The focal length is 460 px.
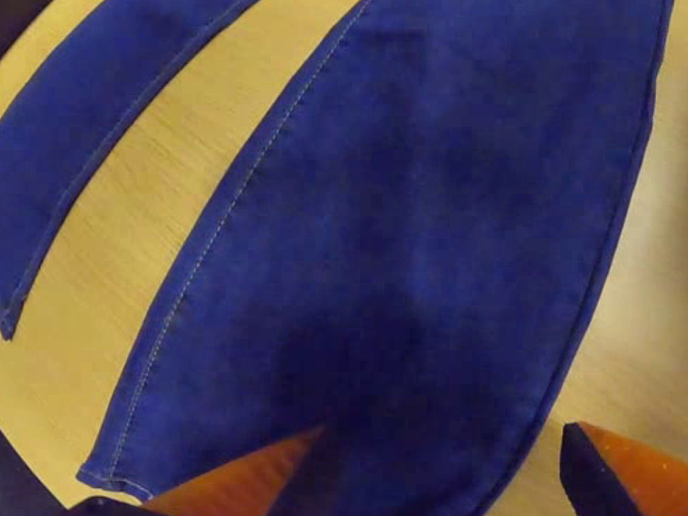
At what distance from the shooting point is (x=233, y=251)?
245 millimetres

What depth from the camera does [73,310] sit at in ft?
0.907

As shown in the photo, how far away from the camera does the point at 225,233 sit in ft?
0.816

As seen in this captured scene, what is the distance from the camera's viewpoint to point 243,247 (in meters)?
0.244
